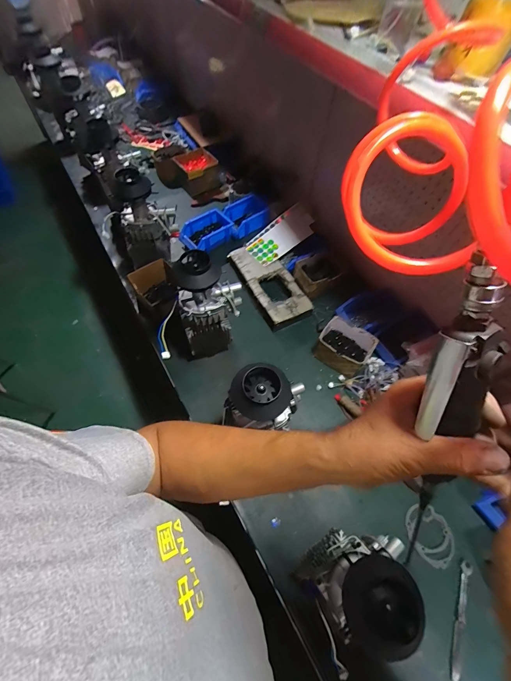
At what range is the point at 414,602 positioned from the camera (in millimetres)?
384

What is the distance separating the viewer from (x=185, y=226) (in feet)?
3.687

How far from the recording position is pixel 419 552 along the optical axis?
2.300ft

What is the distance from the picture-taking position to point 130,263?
1085 millimetres

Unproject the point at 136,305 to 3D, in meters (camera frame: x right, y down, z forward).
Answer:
(-0.399, -0.119, 1.014)

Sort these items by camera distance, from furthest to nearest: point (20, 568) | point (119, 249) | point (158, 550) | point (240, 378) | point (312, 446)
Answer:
point (119, 249)
point (240, 378)
point (312, 446)
point (158, 550)
point (20, 568)

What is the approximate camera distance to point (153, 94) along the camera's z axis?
1.702 meters

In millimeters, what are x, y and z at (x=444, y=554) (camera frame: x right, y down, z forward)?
(437, 493, 697)

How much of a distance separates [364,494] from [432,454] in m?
0.607

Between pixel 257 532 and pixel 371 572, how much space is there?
1.134 ft

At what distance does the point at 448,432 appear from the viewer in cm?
22.6

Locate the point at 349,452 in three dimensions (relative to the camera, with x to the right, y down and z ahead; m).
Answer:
(0.079, 0.094, 0.254)

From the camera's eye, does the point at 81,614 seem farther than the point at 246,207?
No

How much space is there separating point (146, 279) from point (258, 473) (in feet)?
2.779

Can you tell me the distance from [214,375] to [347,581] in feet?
1.990

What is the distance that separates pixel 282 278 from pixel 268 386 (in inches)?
22.41

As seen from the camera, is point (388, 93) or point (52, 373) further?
point (52, 373)

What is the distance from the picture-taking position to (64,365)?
169.2 cm

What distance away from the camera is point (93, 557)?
0.623 feet

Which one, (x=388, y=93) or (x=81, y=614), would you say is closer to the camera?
(x=81, y=614)

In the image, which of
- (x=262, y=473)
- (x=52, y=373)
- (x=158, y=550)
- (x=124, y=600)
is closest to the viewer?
(x=124, y=600)

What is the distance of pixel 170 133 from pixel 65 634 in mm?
1804

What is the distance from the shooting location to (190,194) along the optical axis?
1341 mm
